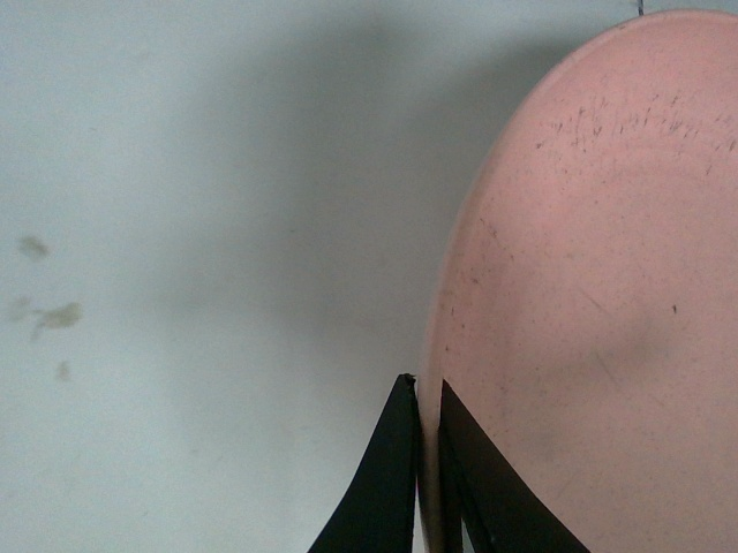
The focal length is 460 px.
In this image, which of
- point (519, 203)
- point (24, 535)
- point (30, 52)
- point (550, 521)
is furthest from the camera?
point (30, 52)

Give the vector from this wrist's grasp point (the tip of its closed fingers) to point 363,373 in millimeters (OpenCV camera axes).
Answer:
(-11, 14, 79)

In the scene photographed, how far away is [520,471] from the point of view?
0.407ft

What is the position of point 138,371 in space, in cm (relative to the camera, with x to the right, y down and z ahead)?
(-9.0, 3.5, 17.9)

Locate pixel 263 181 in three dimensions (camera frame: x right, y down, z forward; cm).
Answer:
(-4.3, -4.2, 18.9)

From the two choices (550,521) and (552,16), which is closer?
(550,521)

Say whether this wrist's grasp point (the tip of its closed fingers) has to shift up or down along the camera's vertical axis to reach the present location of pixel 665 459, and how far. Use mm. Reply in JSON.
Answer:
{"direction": "down", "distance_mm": 34}

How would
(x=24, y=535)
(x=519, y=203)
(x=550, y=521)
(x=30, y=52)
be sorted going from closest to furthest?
(x=550, y=521) < (x=519, y=203) < (x=24, y=535) < (x=30, y=52)

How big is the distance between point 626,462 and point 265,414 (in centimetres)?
12.5

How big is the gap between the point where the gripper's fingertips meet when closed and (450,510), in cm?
3.0

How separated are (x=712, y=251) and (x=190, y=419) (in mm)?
200

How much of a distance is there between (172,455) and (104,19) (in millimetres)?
185

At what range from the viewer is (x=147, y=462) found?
17.6 centimetres

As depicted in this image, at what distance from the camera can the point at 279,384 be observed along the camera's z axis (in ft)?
0.591

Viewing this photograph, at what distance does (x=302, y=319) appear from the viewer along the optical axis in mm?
183

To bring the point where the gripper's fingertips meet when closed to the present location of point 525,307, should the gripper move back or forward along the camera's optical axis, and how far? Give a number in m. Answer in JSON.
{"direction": "forward", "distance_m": 0.026}

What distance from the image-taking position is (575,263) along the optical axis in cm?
13.7

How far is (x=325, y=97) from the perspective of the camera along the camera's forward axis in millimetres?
194

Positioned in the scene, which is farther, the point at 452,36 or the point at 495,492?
the point at 452,36

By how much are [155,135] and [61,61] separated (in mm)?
53

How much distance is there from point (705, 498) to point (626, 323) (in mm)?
65

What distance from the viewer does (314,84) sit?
7.64 inches

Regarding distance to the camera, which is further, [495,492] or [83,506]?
[83,506]

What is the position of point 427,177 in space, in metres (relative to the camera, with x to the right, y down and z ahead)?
(0.024, -0.044, 0.191)

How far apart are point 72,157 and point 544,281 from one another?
0.189 meters

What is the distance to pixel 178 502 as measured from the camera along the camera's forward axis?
0.573 ft

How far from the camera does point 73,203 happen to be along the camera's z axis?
18.6 centimetres
